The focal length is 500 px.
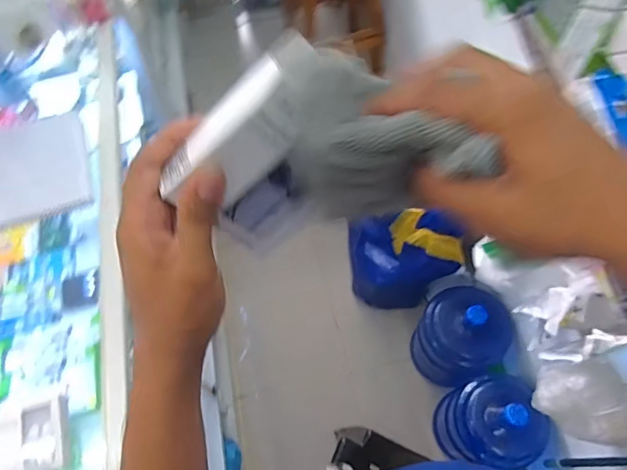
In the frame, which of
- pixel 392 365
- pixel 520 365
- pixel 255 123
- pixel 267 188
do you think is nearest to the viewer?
pixel 255 123

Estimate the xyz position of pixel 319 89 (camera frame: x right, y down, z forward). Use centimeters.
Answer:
(0.3, -8.0, 28.1)

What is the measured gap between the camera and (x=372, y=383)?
5.874 ft

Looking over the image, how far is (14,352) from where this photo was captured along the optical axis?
0.987m

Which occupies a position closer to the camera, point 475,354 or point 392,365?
point 475,354

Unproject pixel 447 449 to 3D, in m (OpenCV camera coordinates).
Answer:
(0.403, 0.650, 1.498)

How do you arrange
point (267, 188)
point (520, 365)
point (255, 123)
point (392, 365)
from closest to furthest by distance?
point (255, 123), point (267, 188), point (520, 365), point (392, 365)

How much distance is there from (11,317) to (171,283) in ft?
3.032

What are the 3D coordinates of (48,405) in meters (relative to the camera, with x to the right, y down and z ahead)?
(-0.373, 0.242, 0.680)

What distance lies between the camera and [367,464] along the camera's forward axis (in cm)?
125.9

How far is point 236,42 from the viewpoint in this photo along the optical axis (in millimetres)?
2602

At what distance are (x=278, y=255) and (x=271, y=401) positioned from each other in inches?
21.38

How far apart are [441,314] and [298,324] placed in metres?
0.591

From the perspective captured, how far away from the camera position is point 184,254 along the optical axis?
0.297 metres

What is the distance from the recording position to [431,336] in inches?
57.98

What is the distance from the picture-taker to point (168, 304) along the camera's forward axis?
29.4cm

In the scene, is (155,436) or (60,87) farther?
(60,87)

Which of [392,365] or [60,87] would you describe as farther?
[392,365]

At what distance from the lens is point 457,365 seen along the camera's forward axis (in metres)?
1.497

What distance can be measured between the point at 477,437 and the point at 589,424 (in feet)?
1.267

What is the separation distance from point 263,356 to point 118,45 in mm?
1180

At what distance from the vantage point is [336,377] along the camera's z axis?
5.964 ft

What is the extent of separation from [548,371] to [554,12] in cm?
68.6
